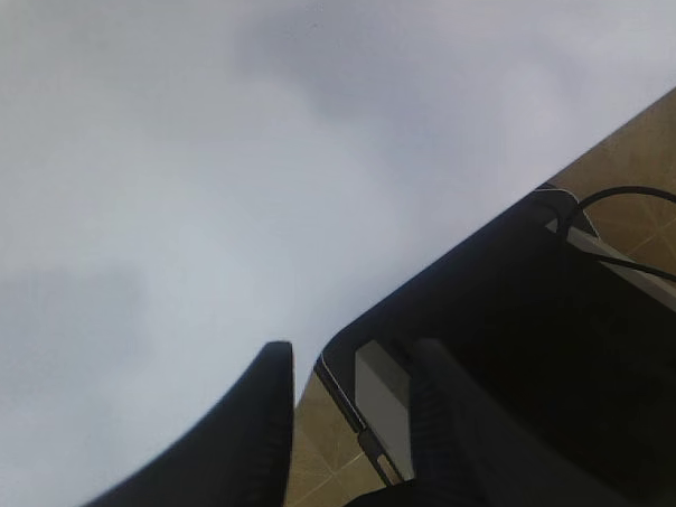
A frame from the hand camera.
(1) which of pixel column 622, row 320 and pixel column 48, row 411 does the camera see from farther away
Solution: pixel column 622, row 320
(2) Please determine how far apart pixel column 433, row 110 and pixel column 391, row 39 are.
Solution: about 45 mm
(3) Give an estimate of the distance between pixel column 273, row 191 and pixel column 48, row 411.
Solution: about 164 mm
(4) If you measured straight from pixel column 622, row 320 to pixel column 232, row 6 with a ruler, what would you get?
Solution: about 491 mm
(5) Along the viewing direction, how far away is pixel column 232, row 6?
Solution: about 291 mm
(6) distance camera pixel column 273, row 191
Solution: about 300 mm
(7) How far is pixel column 391, row 39 from where the picture was taken?
Solution: about 301 mm
